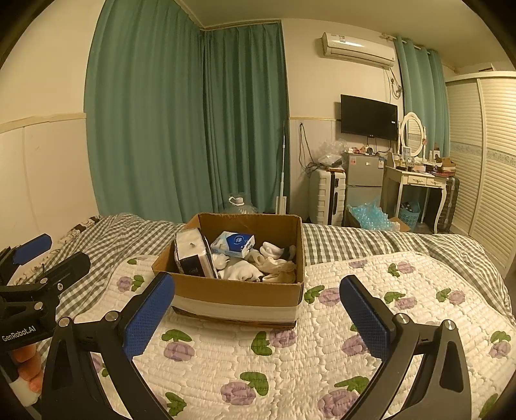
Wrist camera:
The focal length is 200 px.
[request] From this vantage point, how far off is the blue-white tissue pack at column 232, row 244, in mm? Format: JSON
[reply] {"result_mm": 378}
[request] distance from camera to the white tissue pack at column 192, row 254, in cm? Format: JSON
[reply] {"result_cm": 28.5}
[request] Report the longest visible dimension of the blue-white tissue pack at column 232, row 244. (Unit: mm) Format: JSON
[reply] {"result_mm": 77}
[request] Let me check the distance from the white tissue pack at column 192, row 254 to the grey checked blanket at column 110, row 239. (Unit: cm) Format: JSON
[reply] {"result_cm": 40.4}
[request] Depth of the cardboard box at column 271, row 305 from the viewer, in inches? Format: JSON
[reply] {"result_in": 10.2}
